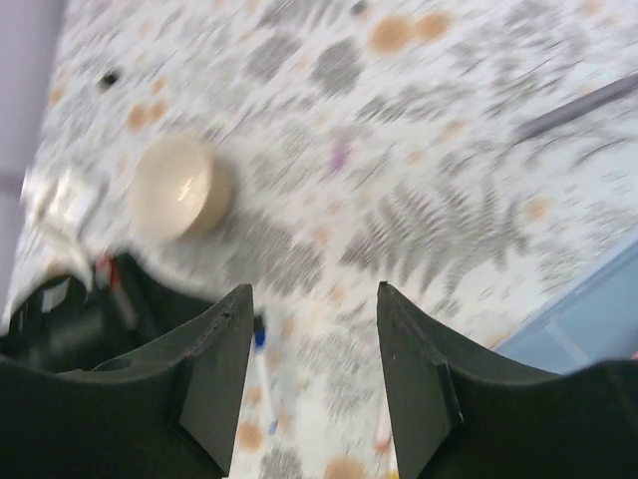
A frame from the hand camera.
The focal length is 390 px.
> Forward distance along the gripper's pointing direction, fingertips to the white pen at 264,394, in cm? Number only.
5.2
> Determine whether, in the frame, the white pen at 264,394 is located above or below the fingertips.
below
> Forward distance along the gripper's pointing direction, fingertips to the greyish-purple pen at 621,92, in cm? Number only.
18.3
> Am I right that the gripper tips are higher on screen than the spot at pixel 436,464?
yes
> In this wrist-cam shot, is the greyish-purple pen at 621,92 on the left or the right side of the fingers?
right
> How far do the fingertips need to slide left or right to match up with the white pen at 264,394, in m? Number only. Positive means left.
+0.053
